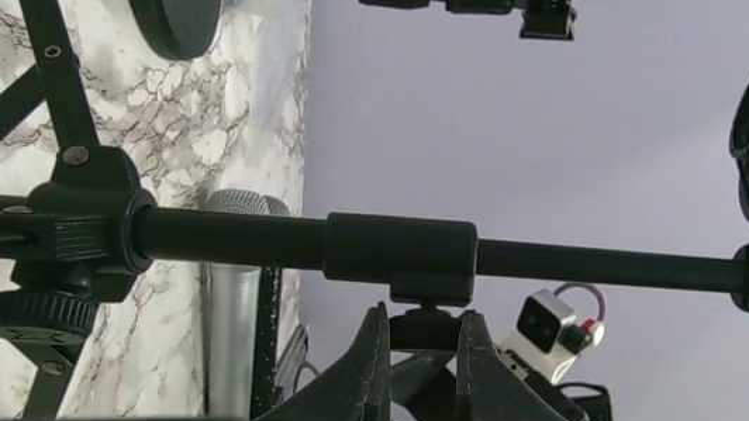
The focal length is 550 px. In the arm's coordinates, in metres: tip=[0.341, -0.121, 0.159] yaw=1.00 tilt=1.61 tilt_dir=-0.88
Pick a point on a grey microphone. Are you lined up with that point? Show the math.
Grey microphone: pixel (233, 282)
Where the gripper would land, going straight down: (89, 313)
Gap right in the image ≈ -0.252 m, after correcting for the viewing angle (in raw pixels, the point is right of the landing spot)
Gap up in the image ≈ -0.094 m, after correcting for the viewing angle (in raw pixels, the point is above the landing spot)
Image right, in the arm's axes = (cos(yaw), sin(yaw)) = (cos(1.00), sin(1.00)) = (0.540, 0.841)
Image up, in the arm's axes = (-sin(yaw), cos(yaw)) = (-0.841, 0.540)
Move = gap right × image right + gap up × image up = -0.252 × (0.540, 0.841) + (-0.094) × (-0.841, 0.540) = (-0.057, -0.263) m
Target = tip + move = (0.341, -0.121) + (-0.057, -0.263) = (0.284, -0.384) m
Distance to move = √((-0.057)² + (-0.263)²) = 0.269 m
Lined up (within 0.02 m)? 0.269 ≥ 0.02, so no
